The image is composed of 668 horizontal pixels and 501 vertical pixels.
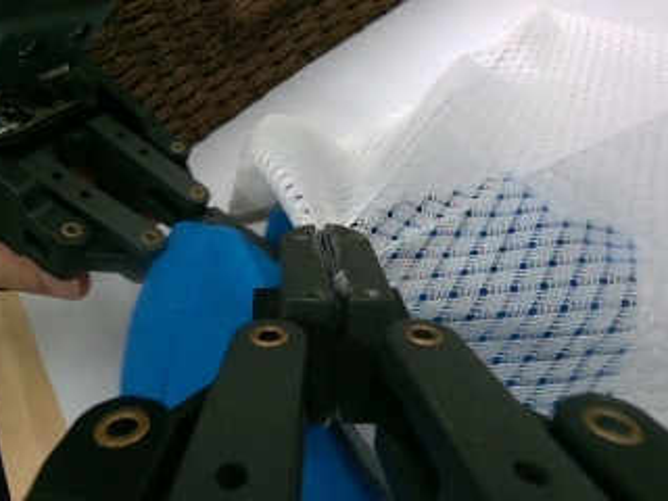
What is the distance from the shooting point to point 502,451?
0.052 m

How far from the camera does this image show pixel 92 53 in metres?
0.248

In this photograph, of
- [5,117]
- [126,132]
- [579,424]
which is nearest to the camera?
[579,424]

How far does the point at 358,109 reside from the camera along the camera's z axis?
1.027 feet

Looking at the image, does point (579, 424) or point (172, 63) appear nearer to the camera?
point (579, 424)

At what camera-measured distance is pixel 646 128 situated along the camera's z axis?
0.764 feet

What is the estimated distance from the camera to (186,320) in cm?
12.2

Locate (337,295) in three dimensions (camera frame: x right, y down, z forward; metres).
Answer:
(0.000, 0.009, 0.089)

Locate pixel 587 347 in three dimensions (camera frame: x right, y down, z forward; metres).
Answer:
(0.095, 0.037, 0.179)

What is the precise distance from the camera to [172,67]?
11.15 inches

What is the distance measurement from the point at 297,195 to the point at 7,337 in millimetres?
257

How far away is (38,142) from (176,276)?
0.065m

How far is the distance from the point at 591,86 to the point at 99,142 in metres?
0.250

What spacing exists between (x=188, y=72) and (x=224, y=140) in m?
0.053

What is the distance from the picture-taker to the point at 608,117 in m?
0.240

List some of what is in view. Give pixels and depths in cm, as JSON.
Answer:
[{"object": "blue cloth", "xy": [188, 303], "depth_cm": 12.9}]

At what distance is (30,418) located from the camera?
0.255 metres

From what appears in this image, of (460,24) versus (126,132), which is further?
(460,24)
